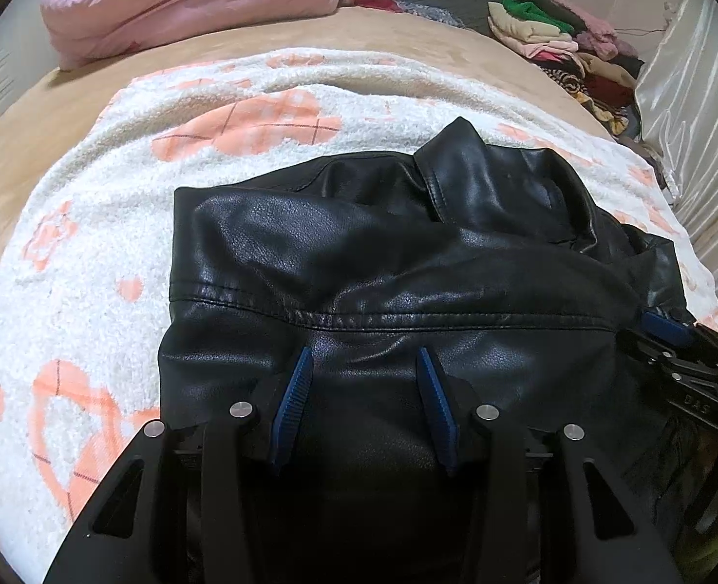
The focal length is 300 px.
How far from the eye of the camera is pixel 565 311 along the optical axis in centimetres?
12.9

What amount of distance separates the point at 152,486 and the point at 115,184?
0.21 meters

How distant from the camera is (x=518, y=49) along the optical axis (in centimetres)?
97.9

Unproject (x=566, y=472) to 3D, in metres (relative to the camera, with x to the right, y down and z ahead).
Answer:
(0.046, 0.041, 0.046)

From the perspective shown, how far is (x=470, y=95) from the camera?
1.010ft

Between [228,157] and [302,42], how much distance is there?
15.71 inches

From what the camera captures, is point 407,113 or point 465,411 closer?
point 465,411

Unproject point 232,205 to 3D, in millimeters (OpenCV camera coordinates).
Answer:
(-55, -37, 119)

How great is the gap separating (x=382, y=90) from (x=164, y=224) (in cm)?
25.1

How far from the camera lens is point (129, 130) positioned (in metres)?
0.17

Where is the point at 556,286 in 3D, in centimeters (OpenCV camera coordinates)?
(10.3, -0.2, 13.2)

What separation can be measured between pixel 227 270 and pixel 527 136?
0.38 m

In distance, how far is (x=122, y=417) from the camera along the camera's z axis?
3.72 inches

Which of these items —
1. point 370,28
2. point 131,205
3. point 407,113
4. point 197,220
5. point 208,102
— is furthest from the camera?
point 370,28

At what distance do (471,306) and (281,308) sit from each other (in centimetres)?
7.9

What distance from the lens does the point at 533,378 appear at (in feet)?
0.38

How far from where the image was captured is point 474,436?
0.218 ft

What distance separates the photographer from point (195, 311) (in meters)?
0.10

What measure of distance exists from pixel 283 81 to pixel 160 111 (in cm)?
11.9

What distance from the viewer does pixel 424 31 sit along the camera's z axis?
0.68 metres

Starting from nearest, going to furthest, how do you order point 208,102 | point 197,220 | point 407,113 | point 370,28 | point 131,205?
point 197,220 → point 131,205 → point 208,102 → point 407,113 → point 370,28

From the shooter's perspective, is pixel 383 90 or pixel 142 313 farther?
pixel 383 90
